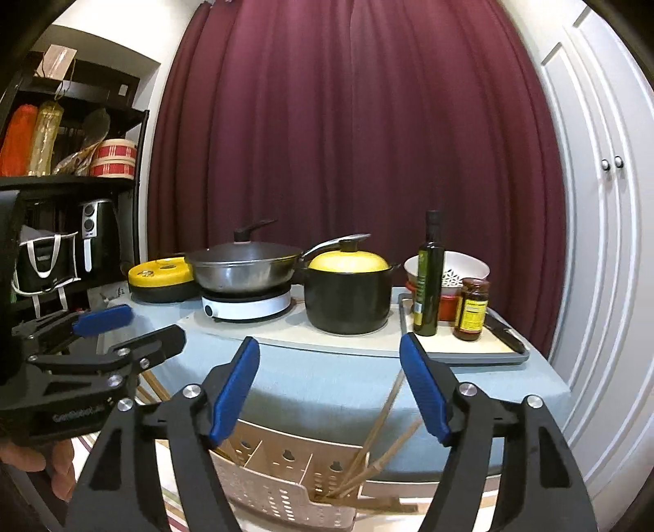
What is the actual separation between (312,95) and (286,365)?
95.4 centimetres

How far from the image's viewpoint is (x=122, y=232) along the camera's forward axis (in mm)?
823

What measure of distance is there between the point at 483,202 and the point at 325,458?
2.875ft

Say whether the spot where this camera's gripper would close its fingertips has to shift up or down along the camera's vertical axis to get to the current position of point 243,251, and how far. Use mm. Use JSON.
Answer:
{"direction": "up", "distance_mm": 98}

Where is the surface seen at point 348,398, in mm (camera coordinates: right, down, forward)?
(32, 216, 407)

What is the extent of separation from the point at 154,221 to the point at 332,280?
981mm

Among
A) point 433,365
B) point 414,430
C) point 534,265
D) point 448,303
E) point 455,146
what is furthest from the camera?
point 455,146

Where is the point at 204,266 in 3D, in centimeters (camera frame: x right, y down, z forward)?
(-29.0, -2.3, 52.7)

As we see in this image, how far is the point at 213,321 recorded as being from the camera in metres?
0.608

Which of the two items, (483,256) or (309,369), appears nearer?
(309,369)

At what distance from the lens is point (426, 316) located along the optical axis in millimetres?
507

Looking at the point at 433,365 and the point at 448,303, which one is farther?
the point at 448,303

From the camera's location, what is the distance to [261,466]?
0.823 feet

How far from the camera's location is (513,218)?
0.694 m

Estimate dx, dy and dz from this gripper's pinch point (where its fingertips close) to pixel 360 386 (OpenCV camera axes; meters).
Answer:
(0.055, 0.164, 0.295)

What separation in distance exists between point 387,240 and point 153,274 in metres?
0.782

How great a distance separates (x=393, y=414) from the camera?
1.238 feet

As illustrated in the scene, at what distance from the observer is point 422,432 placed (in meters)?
0.370

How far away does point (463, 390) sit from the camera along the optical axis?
3.19 inches

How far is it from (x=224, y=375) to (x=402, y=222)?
83.9 cm

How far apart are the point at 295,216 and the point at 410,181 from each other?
44.4cm

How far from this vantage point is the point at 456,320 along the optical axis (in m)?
0.494

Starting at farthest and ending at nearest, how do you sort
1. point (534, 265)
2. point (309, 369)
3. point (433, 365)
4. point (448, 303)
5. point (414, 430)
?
point (534, 265) > point (448, 303) > point (309, 369) > point (414, 430) > point (433, 365)

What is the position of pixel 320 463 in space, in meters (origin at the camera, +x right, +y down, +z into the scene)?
(-0.011, 0.218, 0.234)

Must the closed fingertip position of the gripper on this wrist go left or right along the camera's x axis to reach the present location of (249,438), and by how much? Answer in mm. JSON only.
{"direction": "left", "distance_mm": 101}

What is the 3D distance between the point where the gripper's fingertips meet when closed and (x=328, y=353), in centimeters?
39.6
